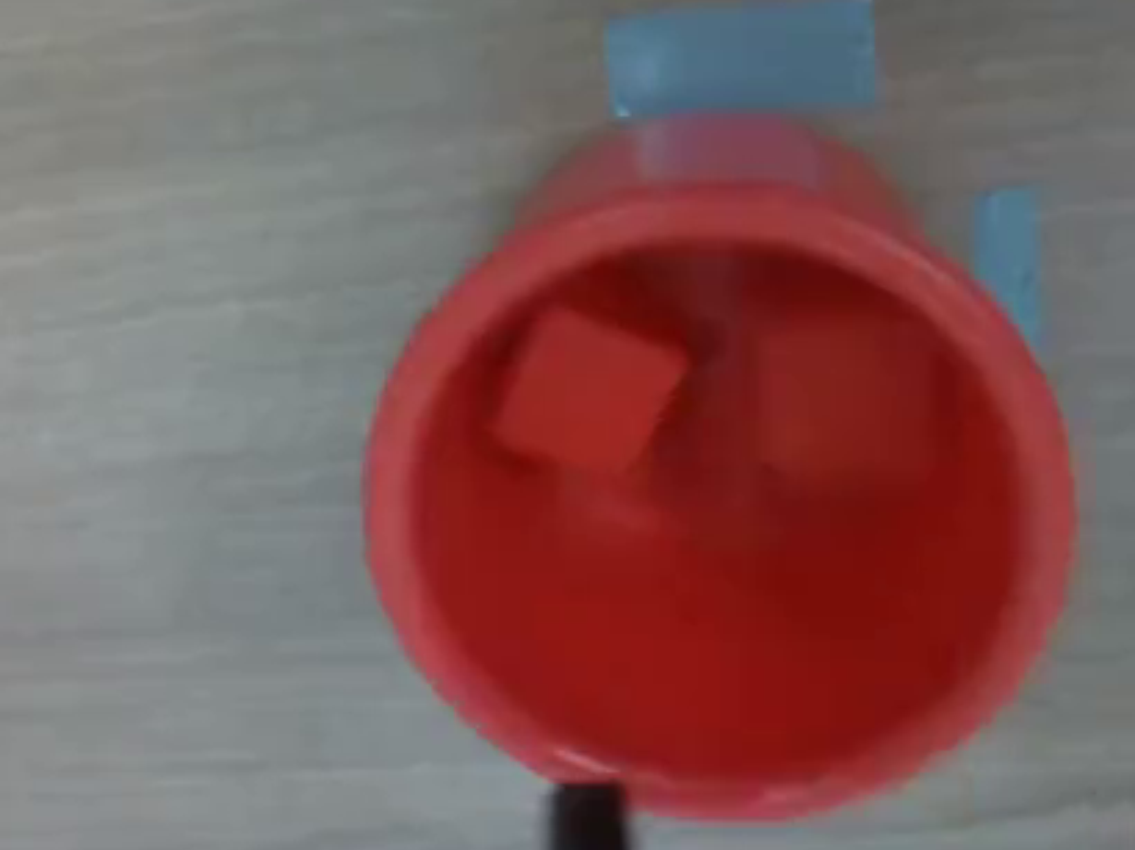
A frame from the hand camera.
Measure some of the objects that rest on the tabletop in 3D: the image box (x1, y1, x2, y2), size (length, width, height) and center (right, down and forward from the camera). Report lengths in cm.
red cup: [365, 116, 1074, 817], [9.2, 9.2, 7.6], [2.2, -0.2, 26.1] cm

